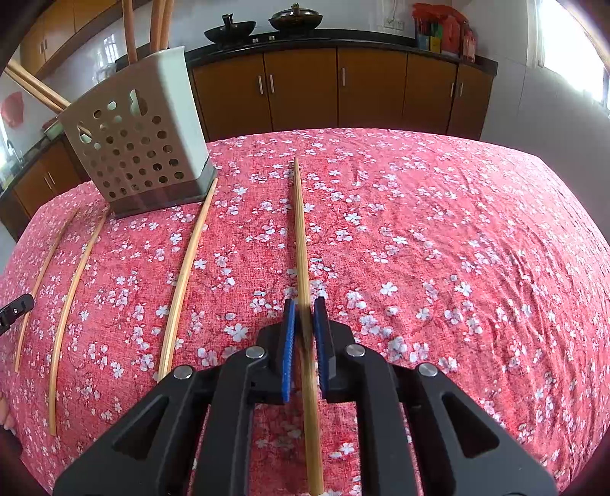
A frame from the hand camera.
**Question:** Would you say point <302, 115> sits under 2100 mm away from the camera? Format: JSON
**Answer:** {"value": true}

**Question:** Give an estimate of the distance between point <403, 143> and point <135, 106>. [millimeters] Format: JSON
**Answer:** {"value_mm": 301}

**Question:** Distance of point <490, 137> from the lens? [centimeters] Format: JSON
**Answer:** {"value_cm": 118.8}

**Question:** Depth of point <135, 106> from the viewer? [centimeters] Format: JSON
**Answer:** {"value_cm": 12.1}

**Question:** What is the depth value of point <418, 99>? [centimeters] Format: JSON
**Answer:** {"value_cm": 110.9}

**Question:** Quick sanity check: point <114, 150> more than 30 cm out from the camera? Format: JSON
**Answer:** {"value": false}

